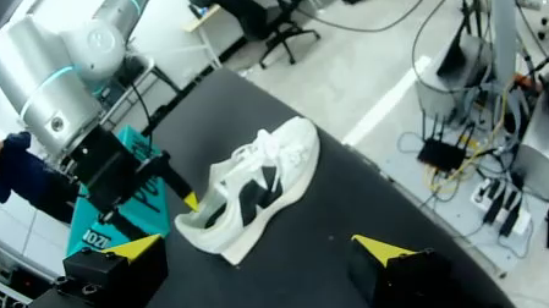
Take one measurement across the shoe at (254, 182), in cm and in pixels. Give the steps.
True size ~ 27.8 cm
Edges: (195, 246), (311, 123)
Apparent size = sqrt((311 - 195)**2 + (246 - 123)**2) = 169 px
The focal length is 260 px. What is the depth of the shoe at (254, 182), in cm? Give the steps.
Distance from the camera = focal length * true size / apparent size = 260 * 27.8 / 169 = 42.8 cm
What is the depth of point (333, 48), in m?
2.10
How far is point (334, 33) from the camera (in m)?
2.25
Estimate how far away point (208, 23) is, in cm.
306.3
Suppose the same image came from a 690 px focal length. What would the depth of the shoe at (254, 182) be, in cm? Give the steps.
Distance from the camera = focal length * true size / apparent size = 690 * 27.8 / 169 = 113.5 cm
